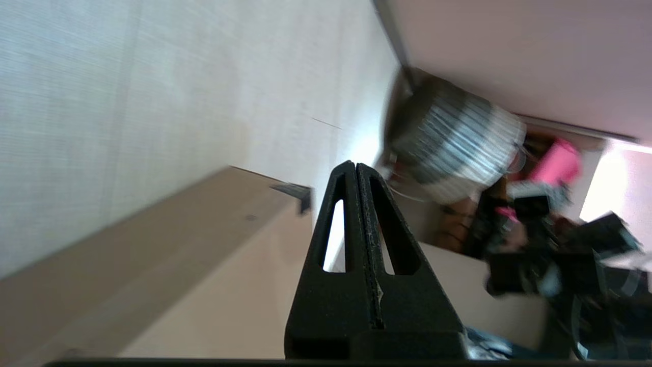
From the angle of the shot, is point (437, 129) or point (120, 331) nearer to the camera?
point (120, 331)

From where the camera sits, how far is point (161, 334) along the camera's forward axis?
0.699 feet

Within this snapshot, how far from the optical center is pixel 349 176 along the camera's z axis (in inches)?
4.79

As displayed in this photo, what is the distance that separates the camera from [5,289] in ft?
0.727

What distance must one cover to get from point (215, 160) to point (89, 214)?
153 millimetres

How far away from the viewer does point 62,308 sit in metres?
0.212

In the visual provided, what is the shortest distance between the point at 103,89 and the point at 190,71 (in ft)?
0.301

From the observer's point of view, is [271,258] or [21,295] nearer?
[21,295]

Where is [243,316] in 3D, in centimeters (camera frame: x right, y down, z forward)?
(-7.8, 12.0, 30.8)

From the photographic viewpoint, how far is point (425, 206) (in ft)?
4.713

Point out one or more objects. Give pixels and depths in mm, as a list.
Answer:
- box [153,265]: 253 mm

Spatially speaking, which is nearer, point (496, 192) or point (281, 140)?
point (281, 140)

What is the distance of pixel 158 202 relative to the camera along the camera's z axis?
0.334 m

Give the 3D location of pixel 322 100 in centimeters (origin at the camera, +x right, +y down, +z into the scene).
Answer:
(-0.7, -16.9, 63.5)

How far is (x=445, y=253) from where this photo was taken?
1287 millimetres

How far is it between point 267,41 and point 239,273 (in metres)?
0.302

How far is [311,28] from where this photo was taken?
1.715ft

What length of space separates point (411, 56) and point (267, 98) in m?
0.658
